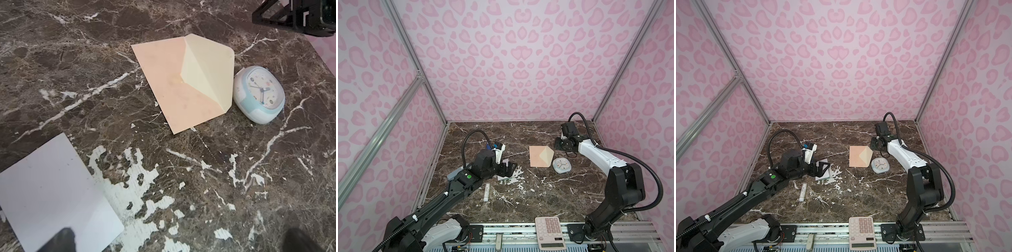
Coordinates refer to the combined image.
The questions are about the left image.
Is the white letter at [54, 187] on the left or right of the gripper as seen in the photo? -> left
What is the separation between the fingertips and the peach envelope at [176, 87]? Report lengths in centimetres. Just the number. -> 29.6
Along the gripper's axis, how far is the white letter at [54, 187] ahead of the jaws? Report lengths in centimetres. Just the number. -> 12.2
